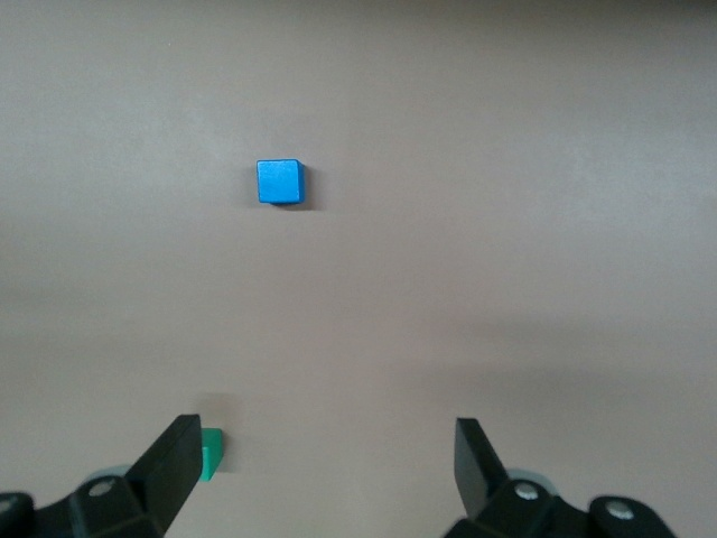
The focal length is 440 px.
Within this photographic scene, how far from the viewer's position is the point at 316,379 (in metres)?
0.593

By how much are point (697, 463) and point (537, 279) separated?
0.356 metres

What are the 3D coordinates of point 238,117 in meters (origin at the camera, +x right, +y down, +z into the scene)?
(-0.156, -0.194, 0.546)

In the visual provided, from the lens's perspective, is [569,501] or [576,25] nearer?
[576,25]

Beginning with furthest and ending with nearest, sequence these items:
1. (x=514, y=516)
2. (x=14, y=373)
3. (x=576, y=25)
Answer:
1. (x=14, y=373)
2. (x=576, y=25)
3. (x=514, y=516)

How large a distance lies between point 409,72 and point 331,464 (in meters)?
0.536

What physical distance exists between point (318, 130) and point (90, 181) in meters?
0.305

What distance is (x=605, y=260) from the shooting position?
568 millimetres

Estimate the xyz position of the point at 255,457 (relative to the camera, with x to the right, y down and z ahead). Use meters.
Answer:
(-0.149, 0.265, 0.610)

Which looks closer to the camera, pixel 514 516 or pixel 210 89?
pixel 514 516

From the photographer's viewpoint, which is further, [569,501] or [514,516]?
[569,501]

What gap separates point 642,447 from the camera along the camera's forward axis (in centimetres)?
60.3

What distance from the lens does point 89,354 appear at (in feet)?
1.939

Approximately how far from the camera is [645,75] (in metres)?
0.534

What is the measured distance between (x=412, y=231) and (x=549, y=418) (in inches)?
12.74

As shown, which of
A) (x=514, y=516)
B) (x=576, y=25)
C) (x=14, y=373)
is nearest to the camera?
(x=514, y=516)

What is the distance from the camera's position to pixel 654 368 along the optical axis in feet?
1.927

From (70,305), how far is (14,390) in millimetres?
151

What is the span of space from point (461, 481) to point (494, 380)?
0.485 meters

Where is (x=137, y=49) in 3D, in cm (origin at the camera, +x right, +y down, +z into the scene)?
(-27.9, -27.5, 53.5)

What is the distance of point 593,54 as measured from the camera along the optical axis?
53.2 cm

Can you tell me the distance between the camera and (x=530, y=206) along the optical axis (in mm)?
559

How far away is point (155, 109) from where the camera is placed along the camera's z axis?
545 millimetres
